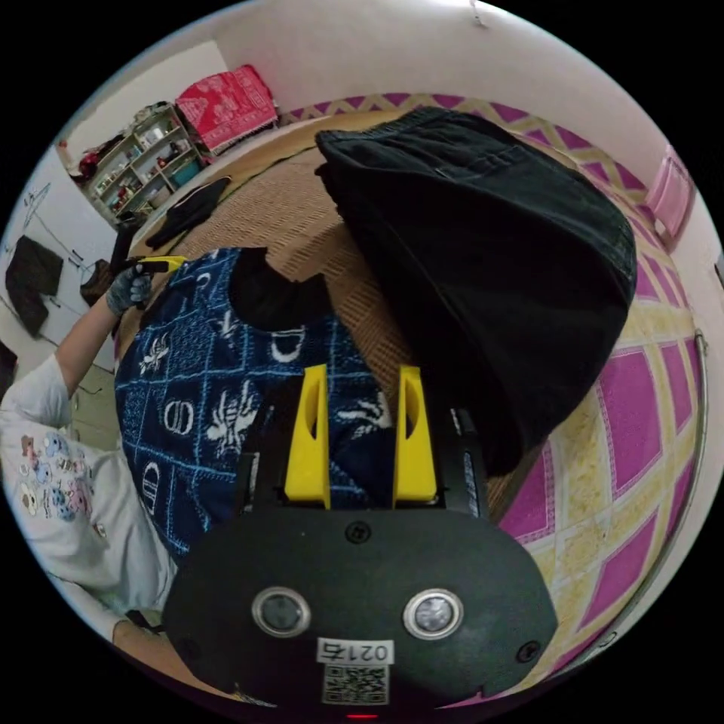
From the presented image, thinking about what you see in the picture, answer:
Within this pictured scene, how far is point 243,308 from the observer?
24.2 cm

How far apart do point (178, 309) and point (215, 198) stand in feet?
1.630

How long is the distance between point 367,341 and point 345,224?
195 millimetres

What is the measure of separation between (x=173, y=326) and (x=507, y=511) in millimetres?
488

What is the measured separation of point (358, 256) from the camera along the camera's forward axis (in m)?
0.242

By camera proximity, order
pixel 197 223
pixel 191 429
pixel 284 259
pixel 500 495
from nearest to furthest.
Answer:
pixel 500 495 < pixel 191 429 < pixel 284 259 < pixel 197 223

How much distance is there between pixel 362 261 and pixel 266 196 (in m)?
0.393

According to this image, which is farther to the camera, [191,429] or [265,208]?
[265,208]

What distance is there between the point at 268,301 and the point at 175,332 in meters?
0.186

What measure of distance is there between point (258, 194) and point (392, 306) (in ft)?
1.723

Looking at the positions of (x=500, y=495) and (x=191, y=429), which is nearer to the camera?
(x=500, y=495)

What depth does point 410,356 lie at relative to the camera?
18.8cm

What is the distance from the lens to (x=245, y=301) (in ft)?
0.810

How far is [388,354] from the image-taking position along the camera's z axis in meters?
0.192

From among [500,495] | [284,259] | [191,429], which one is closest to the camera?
[500,495]

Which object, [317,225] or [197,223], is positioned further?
[197,223]

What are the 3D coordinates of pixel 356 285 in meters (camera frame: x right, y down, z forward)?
(-0.008, -0.090, 0.226)

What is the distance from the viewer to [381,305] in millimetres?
211

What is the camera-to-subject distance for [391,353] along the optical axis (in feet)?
0.629

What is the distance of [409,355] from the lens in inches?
7.42

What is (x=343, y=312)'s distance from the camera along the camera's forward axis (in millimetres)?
215

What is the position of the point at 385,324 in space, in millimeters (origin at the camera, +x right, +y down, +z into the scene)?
(21, -41, 203)

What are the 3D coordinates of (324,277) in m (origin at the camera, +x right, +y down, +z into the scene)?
(-0.046, -0.105, 0.238)
